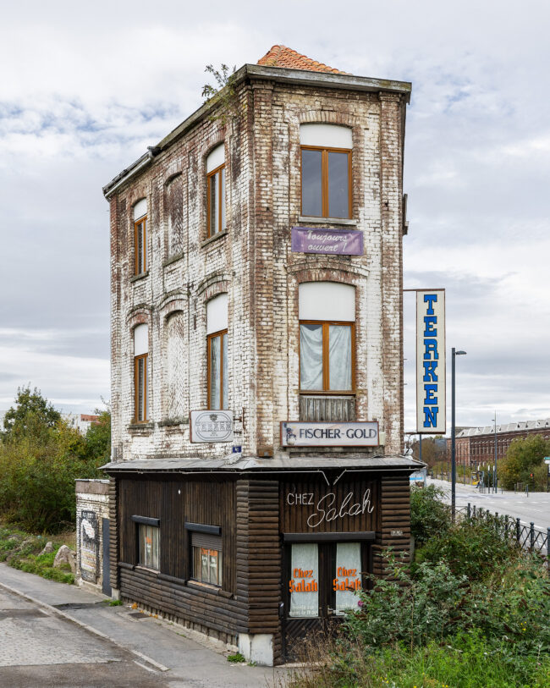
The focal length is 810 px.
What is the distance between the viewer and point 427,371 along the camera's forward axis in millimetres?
17312

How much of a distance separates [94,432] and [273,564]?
3250cm

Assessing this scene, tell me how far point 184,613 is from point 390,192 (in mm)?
10078

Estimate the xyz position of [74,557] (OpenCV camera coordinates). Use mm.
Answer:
(-6810, 7226, 27344)

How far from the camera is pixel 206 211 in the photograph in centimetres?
1833

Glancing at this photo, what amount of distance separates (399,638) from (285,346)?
21.3 ft

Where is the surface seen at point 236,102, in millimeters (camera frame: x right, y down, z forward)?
(-794, -4974, 16641)

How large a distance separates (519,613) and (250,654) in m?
5.96

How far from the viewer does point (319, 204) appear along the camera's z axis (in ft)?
54.5

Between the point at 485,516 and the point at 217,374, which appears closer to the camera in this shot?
the point at 217,374

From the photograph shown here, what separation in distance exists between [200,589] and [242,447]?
3497 mm

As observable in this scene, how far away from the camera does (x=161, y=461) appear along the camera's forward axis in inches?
758

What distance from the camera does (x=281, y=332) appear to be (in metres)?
16.1

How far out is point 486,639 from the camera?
10.6m

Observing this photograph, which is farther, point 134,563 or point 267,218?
point 134,563

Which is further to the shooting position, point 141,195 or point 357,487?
point 141,195

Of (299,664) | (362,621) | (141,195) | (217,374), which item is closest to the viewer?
(362,621)

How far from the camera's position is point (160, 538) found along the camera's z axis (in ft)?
63.0

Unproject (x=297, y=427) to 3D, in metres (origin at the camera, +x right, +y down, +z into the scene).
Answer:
(0.44, 1.63, 15.70)

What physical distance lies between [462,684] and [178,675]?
21.2 feet

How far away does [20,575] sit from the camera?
88.1ft

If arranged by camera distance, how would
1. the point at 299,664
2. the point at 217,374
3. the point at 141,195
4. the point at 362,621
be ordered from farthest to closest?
the point at 141,195 → the point at 217,374 → the point at 299,664 → the point at 362,621

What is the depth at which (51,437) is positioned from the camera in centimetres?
4650
